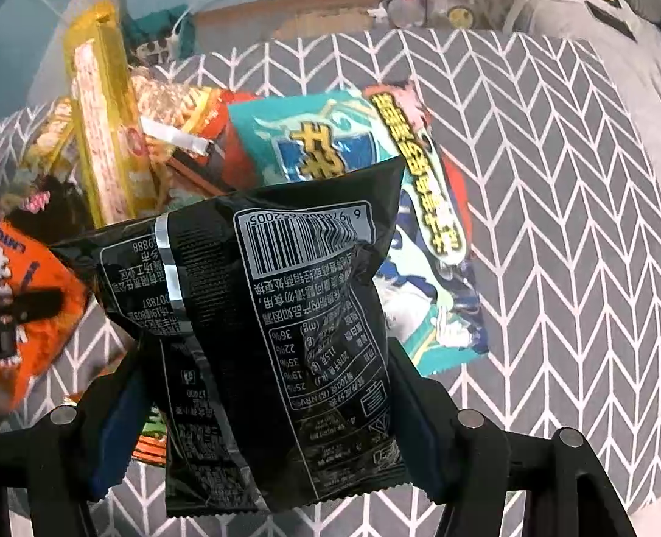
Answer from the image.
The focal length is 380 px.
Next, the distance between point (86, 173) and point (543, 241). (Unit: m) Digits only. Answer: 0.282
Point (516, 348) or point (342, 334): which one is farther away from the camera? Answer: point (516, 348)
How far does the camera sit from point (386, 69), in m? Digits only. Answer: 0.247
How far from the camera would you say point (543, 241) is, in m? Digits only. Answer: 0.212
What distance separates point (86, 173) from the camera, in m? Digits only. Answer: 0.180
